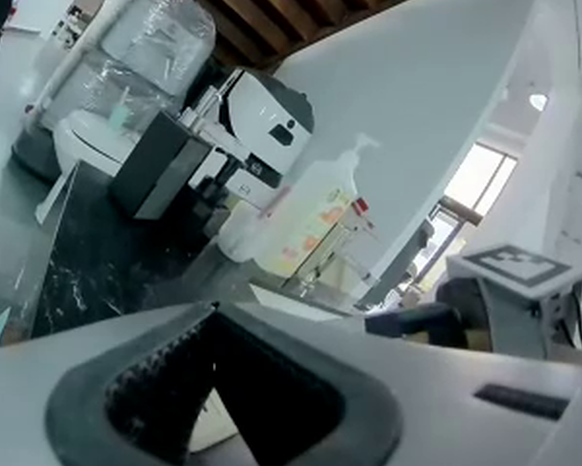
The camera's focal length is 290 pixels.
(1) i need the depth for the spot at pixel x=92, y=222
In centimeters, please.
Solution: approximately 25.0 cm
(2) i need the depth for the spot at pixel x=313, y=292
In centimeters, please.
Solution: approximately 63.0 cm
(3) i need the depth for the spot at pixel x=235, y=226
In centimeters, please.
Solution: approximately 42.2 cm
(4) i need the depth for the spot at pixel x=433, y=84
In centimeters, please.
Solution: approximately 134.0 cm
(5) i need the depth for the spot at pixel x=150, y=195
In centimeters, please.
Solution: approximately 30.7 cm
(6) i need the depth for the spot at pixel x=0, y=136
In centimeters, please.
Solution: approximately 89.4 cm
